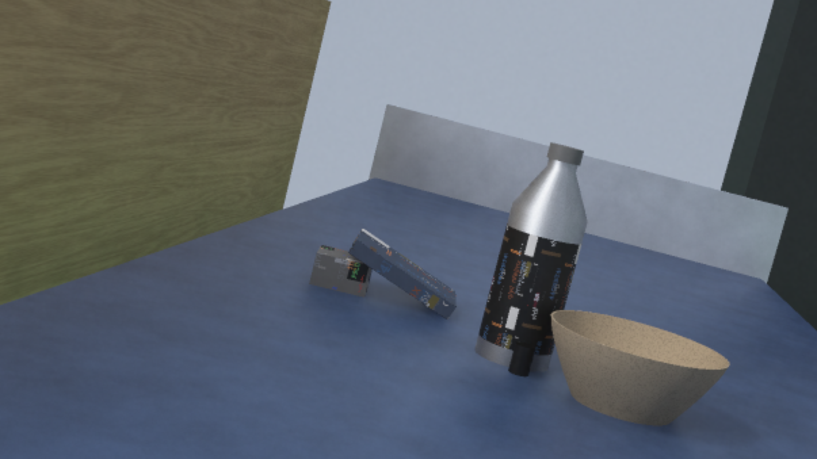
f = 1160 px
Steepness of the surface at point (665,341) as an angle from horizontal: 68 deg
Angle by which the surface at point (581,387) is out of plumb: 34 deg
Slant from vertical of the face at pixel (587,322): 22 deg
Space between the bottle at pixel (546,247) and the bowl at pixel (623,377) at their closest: 9 mm
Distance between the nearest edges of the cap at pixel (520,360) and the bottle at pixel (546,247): 5 mm
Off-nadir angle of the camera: 82 deg
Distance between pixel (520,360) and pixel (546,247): 98 mm
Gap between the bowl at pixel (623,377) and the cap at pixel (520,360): 20 mm
